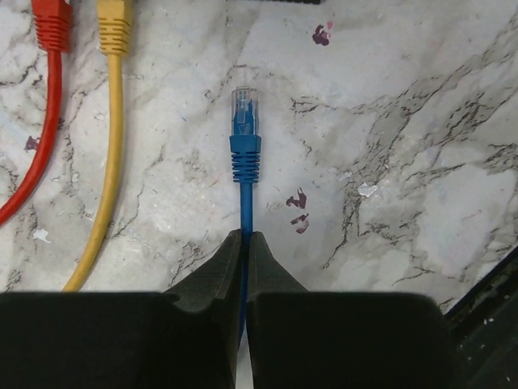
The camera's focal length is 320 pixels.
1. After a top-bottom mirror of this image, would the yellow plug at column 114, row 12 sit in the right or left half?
left
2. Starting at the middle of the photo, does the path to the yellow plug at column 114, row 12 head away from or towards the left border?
towards
